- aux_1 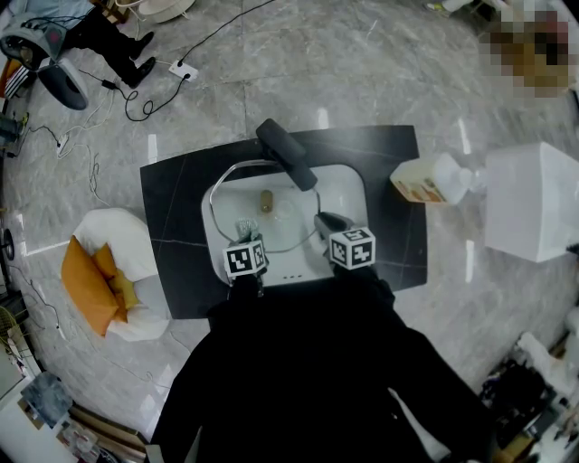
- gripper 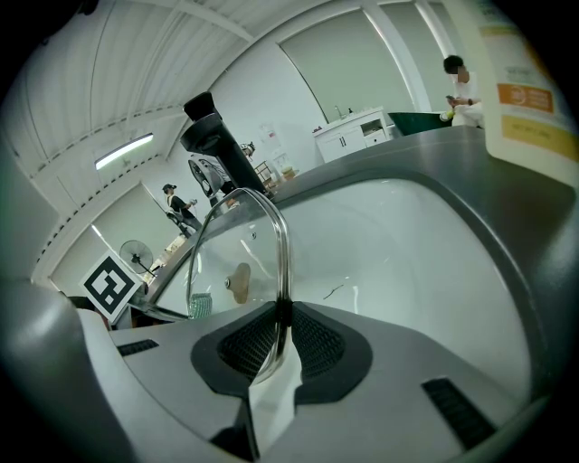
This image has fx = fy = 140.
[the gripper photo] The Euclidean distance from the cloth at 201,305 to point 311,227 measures 21.5 centimeters.
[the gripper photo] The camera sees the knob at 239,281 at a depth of 21.9 centimeters.
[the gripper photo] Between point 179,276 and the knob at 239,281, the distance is 19.8 centimeters.
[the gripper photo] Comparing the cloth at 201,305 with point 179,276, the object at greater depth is point 179,276.
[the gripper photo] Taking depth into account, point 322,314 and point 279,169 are 241.7 centimeters apart.
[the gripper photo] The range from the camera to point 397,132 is 137.9 centimeters.
